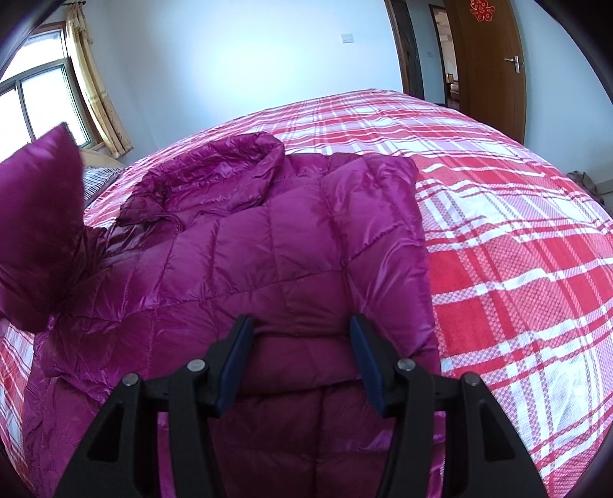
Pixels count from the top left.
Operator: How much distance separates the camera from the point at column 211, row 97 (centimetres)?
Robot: 157.9 centimetres
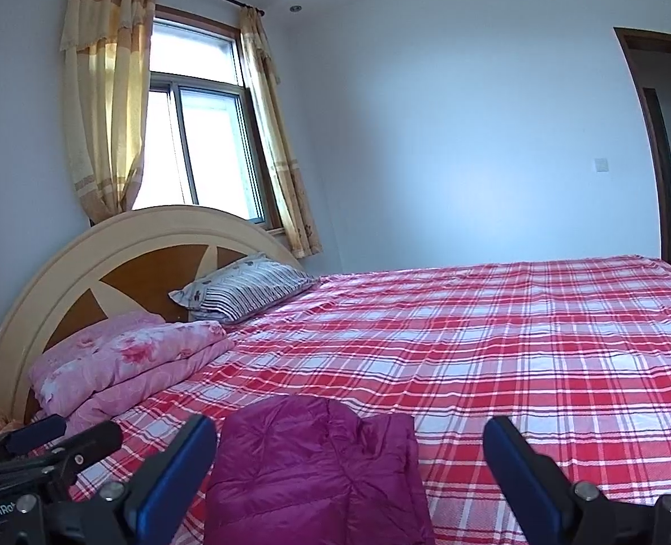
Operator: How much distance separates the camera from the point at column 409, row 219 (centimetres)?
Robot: 236.0 centimetres
